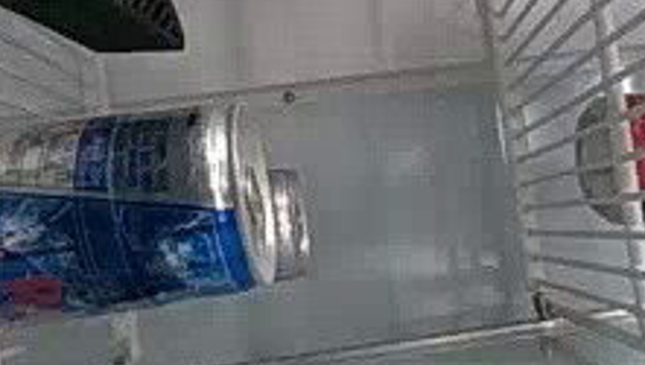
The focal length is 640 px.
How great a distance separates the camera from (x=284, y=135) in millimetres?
463

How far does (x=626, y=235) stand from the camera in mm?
263

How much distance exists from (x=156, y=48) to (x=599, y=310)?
0.33 meters

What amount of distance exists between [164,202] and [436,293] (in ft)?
1.04

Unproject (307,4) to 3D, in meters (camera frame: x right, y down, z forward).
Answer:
(-0.008, -0.125, 0.456)

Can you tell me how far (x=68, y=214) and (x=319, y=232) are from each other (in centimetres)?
30.4

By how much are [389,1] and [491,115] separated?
0.11 metres

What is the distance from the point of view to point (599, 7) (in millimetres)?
265

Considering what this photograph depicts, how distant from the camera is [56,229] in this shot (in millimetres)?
158

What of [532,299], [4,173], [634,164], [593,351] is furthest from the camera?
[532,299]

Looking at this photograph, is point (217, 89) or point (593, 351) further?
point (217, 89)

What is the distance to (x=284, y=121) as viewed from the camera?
1.522 feet

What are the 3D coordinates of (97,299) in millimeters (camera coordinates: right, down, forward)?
(-55, 29, 166)

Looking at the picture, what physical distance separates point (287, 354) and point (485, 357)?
14.9 centimetres

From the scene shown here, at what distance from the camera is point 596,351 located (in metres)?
0.33

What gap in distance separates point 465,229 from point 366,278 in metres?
0.08

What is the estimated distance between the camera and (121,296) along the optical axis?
0.17 meters

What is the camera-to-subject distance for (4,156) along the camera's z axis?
16.5 cm

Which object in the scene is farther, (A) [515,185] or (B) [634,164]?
(A) [515,185]

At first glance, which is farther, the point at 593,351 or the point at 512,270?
the point at 512,270

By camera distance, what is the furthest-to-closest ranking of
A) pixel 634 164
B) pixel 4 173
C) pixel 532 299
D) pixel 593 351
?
pixel 532 299, pixel 593 351, pixel 634 164, pixel 4 173

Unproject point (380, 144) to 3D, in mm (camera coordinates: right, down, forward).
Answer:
(43, -27, 457)

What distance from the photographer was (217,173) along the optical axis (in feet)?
0.52
